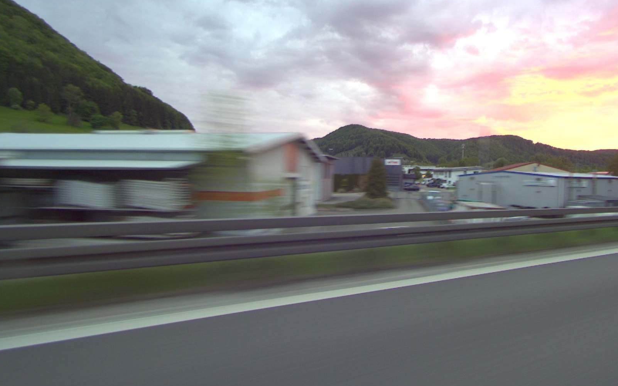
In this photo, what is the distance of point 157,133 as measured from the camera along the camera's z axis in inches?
1503

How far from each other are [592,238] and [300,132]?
27666 mm

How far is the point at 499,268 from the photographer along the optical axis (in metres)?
6.79

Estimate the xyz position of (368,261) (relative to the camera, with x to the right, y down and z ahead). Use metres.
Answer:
(1.06, 1.17, 6.74)

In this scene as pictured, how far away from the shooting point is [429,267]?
693 centimetres

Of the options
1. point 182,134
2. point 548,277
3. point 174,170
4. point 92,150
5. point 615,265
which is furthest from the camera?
point 182,134

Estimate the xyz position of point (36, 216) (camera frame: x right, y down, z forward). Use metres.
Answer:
(-18.50, 1.50, 27.20)

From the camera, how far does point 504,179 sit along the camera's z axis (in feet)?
163

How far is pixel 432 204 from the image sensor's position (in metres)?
49.2

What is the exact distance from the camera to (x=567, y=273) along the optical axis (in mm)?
6438

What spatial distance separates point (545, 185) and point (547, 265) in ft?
147

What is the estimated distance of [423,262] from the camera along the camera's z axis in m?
7.05

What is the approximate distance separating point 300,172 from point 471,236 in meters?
31.6

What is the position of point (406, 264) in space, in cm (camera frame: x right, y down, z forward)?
(183, 128, 702)

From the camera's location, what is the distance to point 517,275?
20.7 feet

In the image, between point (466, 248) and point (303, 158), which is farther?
point (303, 158)

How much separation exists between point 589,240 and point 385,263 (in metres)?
7.04

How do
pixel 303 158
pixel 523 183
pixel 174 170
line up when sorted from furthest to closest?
pixel 523 183 → pixel 303 158 → pixel 174 170

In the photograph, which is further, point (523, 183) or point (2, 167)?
point (523, 183)

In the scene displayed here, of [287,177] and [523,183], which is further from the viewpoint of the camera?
[523,183]

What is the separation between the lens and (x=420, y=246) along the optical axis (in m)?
7.71

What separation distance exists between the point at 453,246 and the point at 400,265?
1.59m

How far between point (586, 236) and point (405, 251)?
21.2 feet
